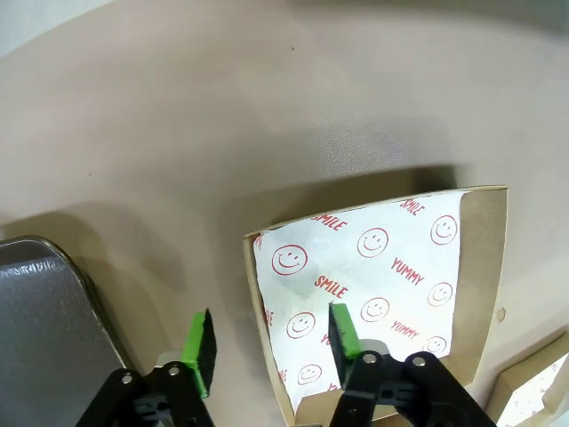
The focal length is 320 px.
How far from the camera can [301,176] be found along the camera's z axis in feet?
0.526

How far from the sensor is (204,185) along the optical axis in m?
0.157

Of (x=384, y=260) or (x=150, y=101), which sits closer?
(x=150, y=101)

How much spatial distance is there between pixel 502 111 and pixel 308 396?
0.756 feet

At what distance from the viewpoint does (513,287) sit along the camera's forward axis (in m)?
0.202

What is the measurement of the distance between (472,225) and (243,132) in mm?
137

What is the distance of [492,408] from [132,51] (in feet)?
1.343

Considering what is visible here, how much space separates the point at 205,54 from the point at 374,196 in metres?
0.113

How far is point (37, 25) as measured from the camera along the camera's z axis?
4.65 inches

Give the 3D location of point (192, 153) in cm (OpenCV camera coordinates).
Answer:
(-4.2, -3.2, 15.1)

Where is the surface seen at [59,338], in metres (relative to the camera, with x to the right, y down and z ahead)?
(-0.148, 0.080, 0.171)

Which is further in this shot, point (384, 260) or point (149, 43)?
point (384, 260)

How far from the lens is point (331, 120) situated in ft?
0.503

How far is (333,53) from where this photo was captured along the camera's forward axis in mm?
143

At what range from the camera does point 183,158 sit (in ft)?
0.497

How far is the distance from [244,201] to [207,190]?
0.020m

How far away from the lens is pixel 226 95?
145 mm

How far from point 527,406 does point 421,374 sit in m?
0.369

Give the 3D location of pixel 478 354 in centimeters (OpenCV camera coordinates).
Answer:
(13.5, 9.1, 17.5)

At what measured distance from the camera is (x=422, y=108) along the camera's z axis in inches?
6.12

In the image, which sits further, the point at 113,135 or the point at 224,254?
the point at 224,254
